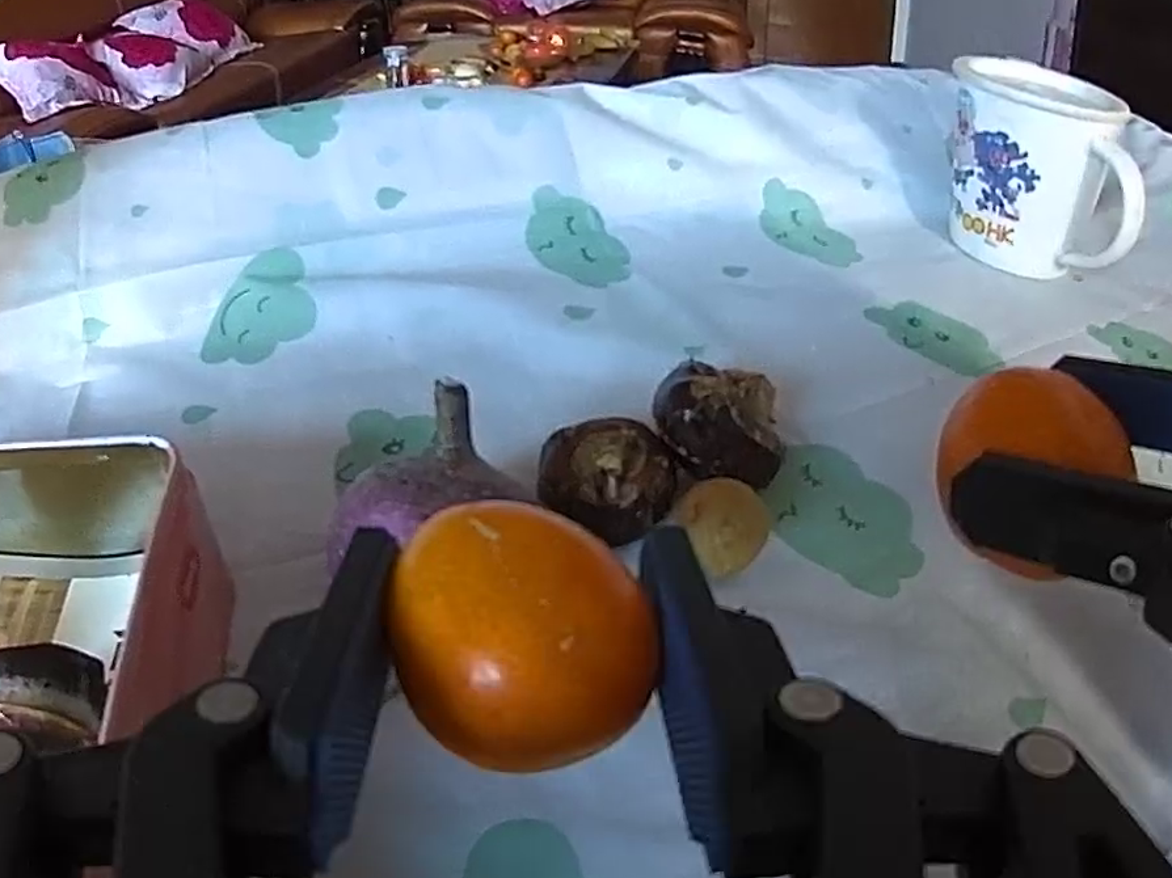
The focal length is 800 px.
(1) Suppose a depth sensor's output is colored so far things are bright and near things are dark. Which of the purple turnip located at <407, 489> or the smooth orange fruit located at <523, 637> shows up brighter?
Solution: The purple turnip
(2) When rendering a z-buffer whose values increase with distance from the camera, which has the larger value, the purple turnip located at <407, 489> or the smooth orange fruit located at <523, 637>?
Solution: The purple turnip
